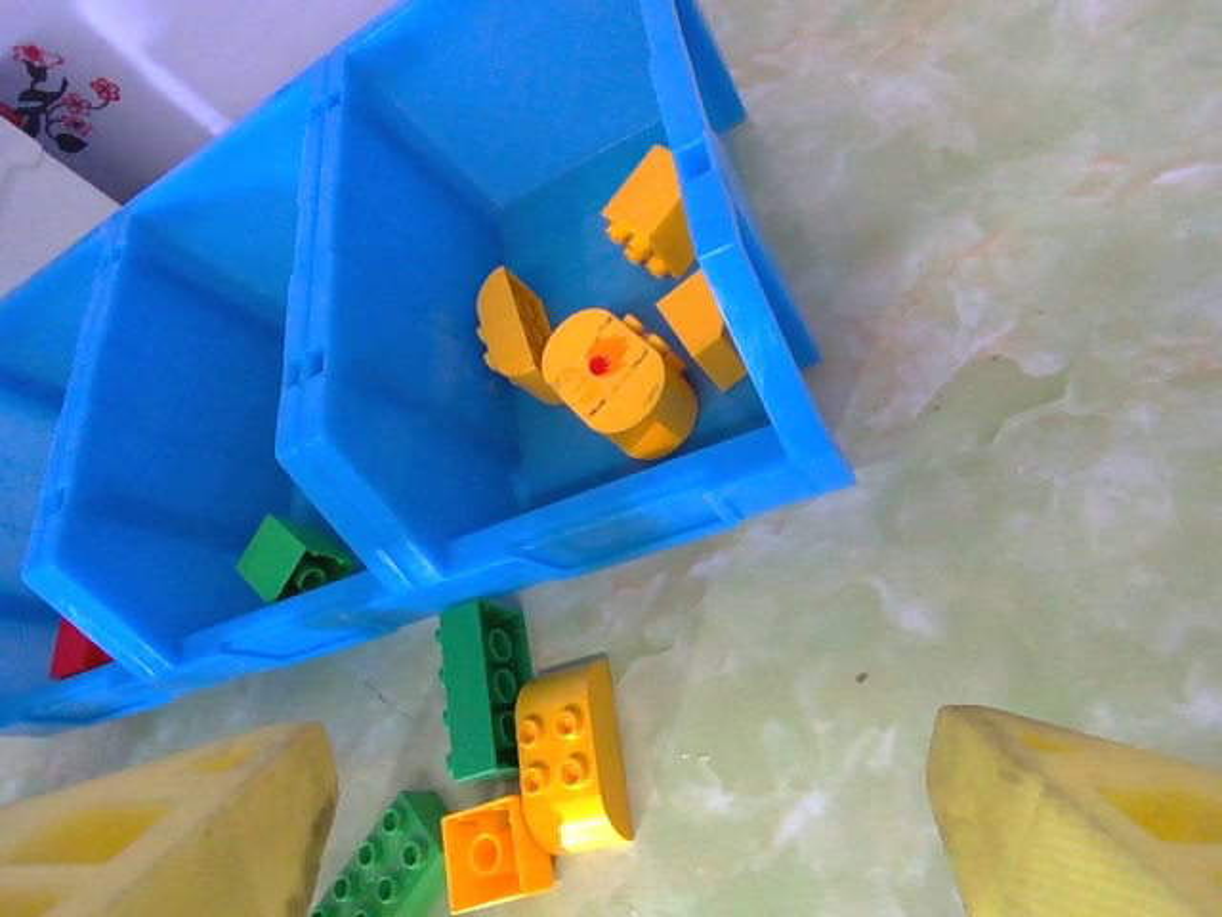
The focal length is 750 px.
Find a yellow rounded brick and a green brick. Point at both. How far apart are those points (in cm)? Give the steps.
Yellow rounded brick: pixel (573, 755), depth ≈ 25.4 cm
Green brick: pixel (482, 684), depth ≈ 27.1 cm
Gap in the image plane ≈ 3.9 cm
Depth gap = 27.1 - 25.4 = 1.7 cm
Total distance = √(gap in the image plane² + depth gap²) = √(3.9² + 1.7²) = 4.3 cm
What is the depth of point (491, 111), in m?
0.351
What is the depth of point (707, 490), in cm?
22.6
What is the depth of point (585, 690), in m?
0.264
